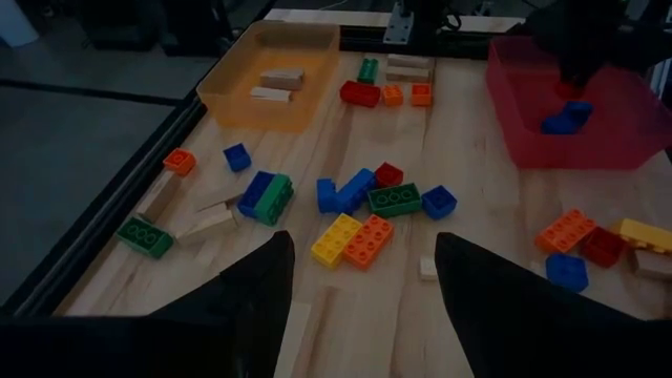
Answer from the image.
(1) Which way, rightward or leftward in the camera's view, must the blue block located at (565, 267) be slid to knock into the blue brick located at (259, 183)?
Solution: leftward
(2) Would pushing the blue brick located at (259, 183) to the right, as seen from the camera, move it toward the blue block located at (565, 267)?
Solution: yes
